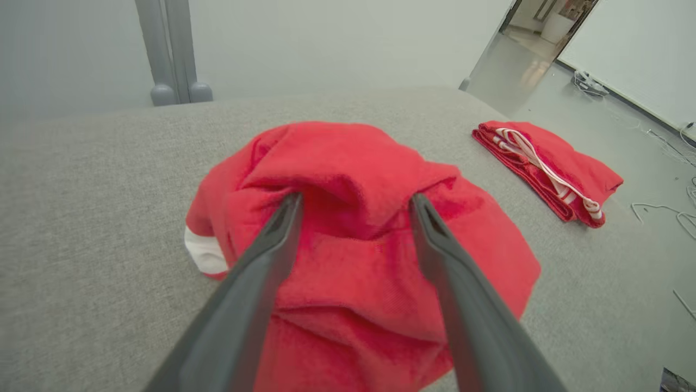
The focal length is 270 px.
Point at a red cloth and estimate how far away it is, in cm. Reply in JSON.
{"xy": [573, 181], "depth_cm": 32.9}
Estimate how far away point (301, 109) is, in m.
0.33
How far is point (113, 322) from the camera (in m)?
0.13
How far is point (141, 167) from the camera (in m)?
0.20
